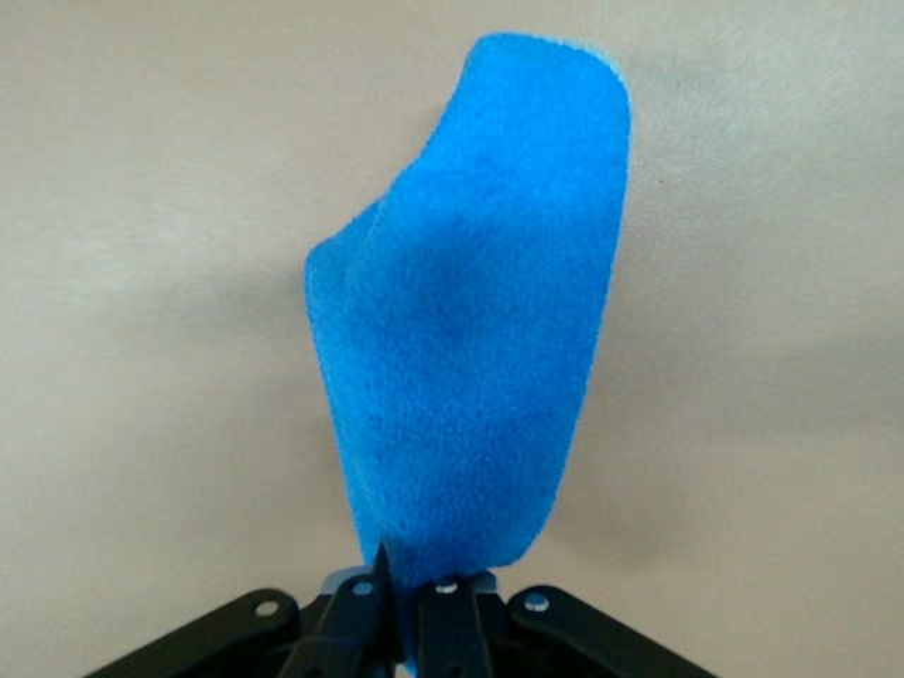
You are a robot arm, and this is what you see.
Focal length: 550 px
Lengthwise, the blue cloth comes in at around 141mm.
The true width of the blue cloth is 76mm.
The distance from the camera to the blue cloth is 122mm.
